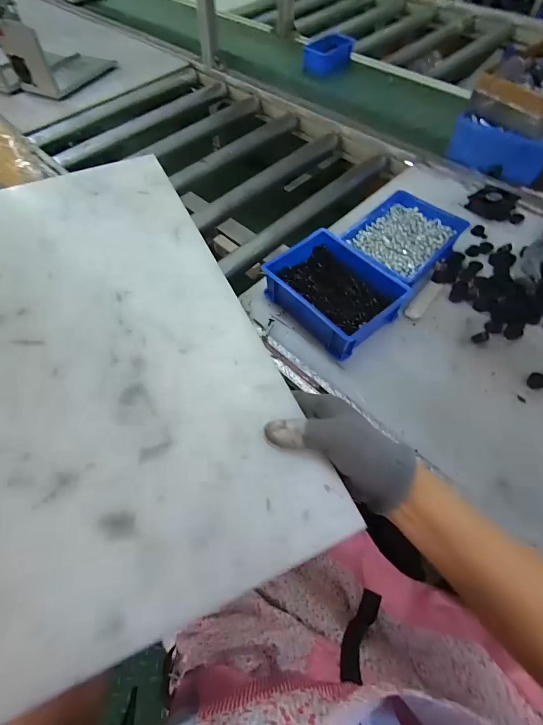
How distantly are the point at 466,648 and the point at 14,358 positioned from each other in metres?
0.634

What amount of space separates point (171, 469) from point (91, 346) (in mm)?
154

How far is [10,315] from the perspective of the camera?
35.5cm

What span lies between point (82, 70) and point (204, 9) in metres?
0.425

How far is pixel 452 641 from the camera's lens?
480 mm

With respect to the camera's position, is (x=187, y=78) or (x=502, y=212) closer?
(x=502, y=212)

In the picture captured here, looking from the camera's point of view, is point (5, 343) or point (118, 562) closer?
point (118, 562)

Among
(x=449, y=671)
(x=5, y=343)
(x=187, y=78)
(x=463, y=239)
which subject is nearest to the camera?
(x=5, y=343)

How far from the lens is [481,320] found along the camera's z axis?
1.927ft

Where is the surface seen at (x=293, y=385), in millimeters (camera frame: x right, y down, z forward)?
(31, 34, 521)

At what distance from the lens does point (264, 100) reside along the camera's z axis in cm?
101.6

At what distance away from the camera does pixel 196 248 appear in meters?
0.413

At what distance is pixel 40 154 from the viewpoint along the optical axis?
82.8cm

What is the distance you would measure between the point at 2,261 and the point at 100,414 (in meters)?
0.260

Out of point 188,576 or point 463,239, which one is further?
point 463,239

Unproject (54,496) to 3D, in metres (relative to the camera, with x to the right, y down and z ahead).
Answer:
(-0.171, 0.105, 0.264)

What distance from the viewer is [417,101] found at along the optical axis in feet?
3.002

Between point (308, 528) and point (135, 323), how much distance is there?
0.828 ft

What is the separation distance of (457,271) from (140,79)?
1105 millimetres

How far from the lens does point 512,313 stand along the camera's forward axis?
1.872ft

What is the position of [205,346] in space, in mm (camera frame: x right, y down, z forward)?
(-67, -16, 342)

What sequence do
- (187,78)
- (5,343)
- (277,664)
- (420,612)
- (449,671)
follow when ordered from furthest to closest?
(187,78) > (420,612) > (449,671) > (277,664) > (5,343)

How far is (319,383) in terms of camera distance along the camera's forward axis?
1.729 feet
